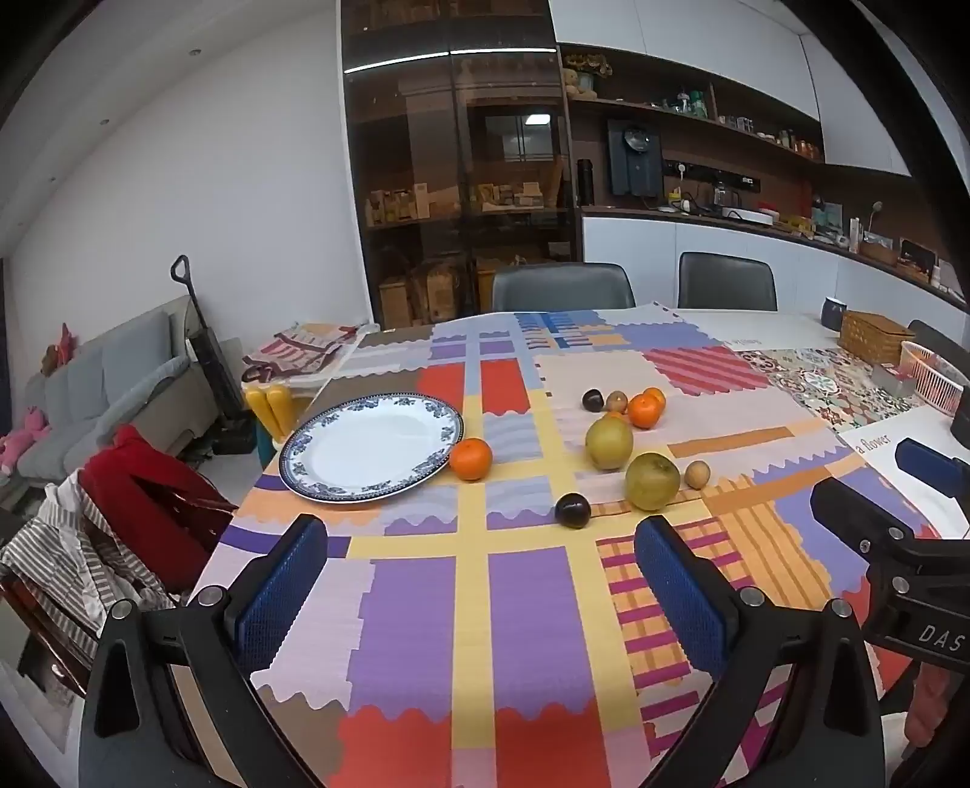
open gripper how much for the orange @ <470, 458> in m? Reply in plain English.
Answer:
Probably around 0.040m.
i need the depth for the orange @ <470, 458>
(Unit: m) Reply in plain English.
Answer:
About 0.340m.
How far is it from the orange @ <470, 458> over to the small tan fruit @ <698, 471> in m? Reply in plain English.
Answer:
About 0.215m, straight-line.
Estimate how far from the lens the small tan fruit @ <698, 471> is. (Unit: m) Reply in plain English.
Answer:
Close to 0.299m.
